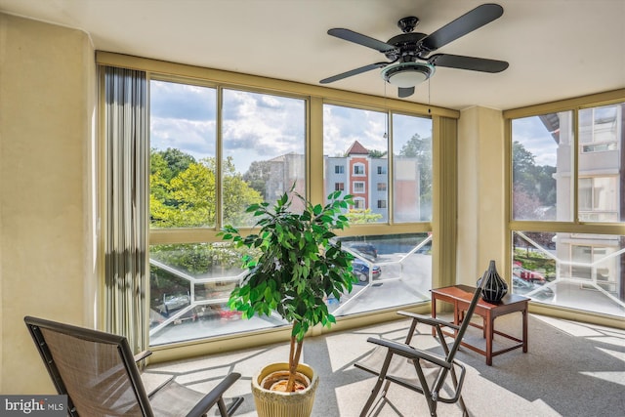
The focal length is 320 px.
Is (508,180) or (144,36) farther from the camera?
(508,180)

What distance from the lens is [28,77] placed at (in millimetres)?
2225

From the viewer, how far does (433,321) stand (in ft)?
8.06

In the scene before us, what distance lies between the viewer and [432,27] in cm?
233

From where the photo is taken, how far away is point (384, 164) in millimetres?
4074

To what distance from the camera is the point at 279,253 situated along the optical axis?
191 cm

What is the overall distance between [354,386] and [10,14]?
3.62 metres

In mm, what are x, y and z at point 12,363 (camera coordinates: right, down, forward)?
(-2008, 1038, 2162)

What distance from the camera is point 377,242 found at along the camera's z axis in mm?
4016

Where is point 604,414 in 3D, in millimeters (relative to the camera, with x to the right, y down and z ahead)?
(1990, 1407, 2207)

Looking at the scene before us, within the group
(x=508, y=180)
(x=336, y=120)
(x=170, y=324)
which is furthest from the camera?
(x=508, y=180)

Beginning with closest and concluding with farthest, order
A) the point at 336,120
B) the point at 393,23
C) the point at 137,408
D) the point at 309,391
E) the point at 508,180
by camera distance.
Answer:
1. the point at 137,408
2. the point at 309,391
3. the point at 393,23
4. the point at 336,120
5. the point at 508,180

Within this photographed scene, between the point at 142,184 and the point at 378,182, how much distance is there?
260 cm

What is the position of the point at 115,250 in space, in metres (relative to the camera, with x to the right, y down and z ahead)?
(-1.65, 0.35, 2.71)

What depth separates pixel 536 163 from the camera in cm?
434

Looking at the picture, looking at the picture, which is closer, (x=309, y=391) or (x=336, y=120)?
(x=309, y=391)

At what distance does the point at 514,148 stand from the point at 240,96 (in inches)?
147

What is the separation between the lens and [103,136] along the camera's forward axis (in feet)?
8.80

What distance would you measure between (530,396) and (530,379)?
0.30 metres

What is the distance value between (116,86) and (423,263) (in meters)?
3.94

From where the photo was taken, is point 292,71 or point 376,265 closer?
point 292,71

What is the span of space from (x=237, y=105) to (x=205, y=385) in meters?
2.56

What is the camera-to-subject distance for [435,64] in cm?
212
